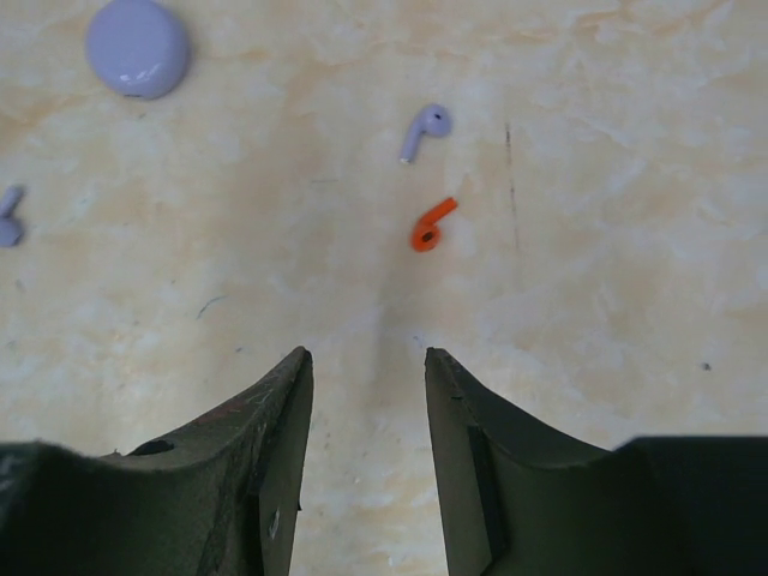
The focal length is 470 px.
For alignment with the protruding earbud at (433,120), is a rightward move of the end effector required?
Yes

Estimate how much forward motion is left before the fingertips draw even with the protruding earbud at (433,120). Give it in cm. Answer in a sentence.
The along-axis distance from the fingertips to the protruding earbud at (433,120) works out to 13.3 centimetres.

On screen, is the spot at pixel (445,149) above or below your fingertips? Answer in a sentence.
The spot at pixel (445,149) appears above the fingertips in the image.

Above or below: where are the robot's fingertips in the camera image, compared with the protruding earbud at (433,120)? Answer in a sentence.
The robot's fingertips appear below the protruding earbud at (433,120) in the camera image.

